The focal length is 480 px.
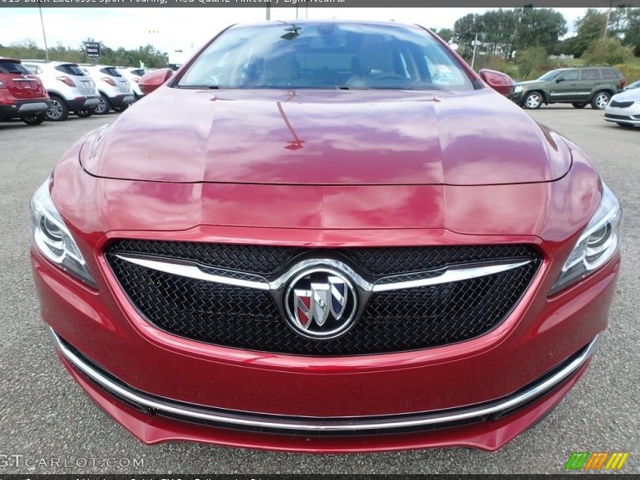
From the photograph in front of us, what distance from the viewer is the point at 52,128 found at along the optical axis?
438 inches

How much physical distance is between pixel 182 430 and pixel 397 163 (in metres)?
0.95

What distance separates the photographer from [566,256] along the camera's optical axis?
1.26 m

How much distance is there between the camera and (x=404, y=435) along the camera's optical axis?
4.21ft

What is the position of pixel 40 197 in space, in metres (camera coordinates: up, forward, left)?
(0.14, 1.51, 0.89)

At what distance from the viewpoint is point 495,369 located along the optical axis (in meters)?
1.22

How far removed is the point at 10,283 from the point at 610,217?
3.11 metres

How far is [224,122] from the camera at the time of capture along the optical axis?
5.42 feet

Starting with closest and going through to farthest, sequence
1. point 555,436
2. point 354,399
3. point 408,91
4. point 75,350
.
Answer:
point 354,399 < point 75,350 < point 555,436 < point 408,91

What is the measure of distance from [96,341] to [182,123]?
79 cm

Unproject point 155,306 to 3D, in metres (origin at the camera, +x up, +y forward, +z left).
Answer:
(-0.17, 1.23, 0.42)

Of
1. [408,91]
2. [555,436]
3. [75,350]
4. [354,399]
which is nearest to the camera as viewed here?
[354,399]

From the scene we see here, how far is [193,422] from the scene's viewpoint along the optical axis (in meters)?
1.29

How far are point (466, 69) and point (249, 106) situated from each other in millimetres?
1293

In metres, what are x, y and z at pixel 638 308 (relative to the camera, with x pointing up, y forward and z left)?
(-0.38, 2.67, -1.77)

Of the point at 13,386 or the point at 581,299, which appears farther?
the point at 13,386

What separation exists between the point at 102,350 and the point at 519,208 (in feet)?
3.88

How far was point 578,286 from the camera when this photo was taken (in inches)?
52.0

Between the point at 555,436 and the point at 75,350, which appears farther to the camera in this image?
the point at 555,436

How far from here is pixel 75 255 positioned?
4.33 feet

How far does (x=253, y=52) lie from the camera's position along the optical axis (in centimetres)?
251

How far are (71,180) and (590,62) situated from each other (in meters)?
51.6
